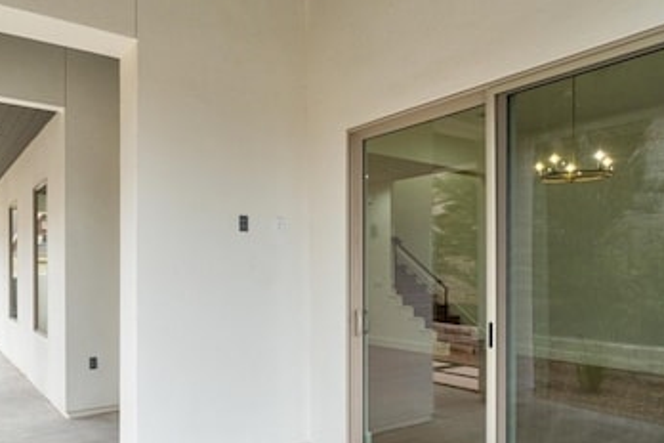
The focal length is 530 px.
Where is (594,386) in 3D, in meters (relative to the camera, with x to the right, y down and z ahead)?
(1.18, 0.77, 2.54)

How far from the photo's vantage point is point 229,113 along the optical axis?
12.1 feet

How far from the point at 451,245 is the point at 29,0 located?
2.69 metres

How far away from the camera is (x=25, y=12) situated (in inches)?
112

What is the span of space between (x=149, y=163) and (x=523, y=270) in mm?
2229

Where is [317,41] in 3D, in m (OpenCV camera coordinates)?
(-0.14, -1.30, 4.13)

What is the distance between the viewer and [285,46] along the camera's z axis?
4088 mm

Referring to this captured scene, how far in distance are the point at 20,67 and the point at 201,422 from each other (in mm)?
3464

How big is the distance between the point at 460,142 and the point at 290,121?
1.36 m

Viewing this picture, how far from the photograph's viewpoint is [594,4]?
2640 mm

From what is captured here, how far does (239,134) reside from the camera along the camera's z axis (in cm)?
373

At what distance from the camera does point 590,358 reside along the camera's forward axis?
2570 millimetres

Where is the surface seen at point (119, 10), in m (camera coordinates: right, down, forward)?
(-1.29, -1.25, 3.21)

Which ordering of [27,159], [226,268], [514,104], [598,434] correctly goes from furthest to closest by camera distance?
1. [27,159]
2. [226,268]
3. [514,104]
4. [598,434]

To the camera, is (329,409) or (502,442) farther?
(329,409)

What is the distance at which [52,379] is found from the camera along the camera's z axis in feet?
16.4

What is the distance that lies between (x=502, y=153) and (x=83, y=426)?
12.9ft

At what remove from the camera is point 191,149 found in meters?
3.46

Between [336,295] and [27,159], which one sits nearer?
[336,295]

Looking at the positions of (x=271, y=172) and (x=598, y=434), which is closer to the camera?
(x=598, y=434)

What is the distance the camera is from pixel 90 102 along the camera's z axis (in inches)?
195

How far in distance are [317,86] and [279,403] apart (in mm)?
2345

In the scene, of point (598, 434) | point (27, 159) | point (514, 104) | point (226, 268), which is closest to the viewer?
point (598, 434)
